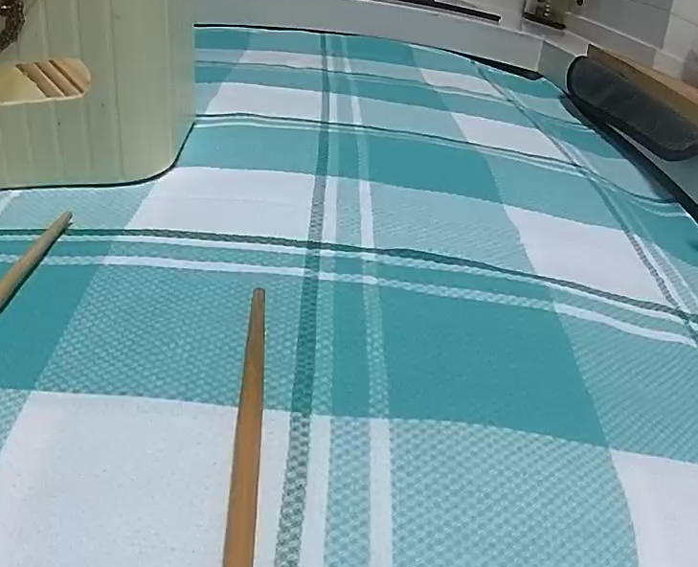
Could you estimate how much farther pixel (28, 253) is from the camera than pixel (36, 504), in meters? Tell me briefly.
Relative to the camera, pixel (28, 253) is deeper than pixel (36, 504) by 0.085 metres.

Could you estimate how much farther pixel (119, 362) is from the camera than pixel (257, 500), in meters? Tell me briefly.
Relative to the camera, pixel (119, 362) is deeper than pixel (257, 500) by 0.033 metres.

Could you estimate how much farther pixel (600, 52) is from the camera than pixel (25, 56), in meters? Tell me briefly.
Relative to the camera, pixel (600, 52) is deeper than pixel (25, 56) by 0.328 metres.

